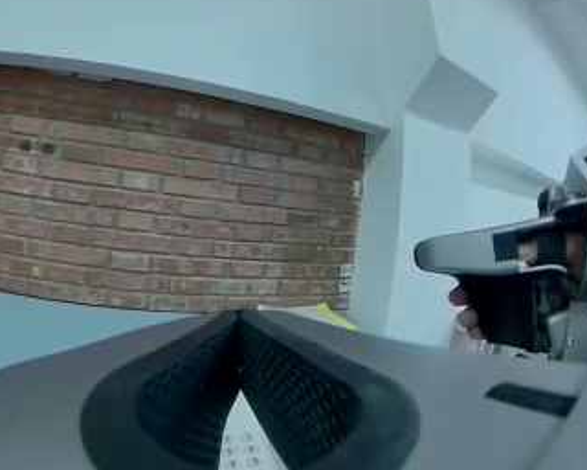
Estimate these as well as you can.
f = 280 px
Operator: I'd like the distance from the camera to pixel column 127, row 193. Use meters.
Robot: 0.678
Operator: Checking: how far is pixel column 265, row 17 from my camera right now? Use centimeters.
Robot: 65.3
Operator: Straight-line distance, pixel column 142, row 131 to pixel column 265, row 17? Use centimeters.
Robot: 50.4
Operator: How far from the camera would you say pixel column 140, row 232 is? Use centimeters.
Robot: 71.2
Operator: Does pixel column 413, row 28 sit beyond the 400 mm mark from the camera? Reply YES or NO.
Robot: YES
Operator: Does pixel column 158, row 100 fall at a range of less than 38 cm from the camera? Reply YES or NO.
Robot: NO
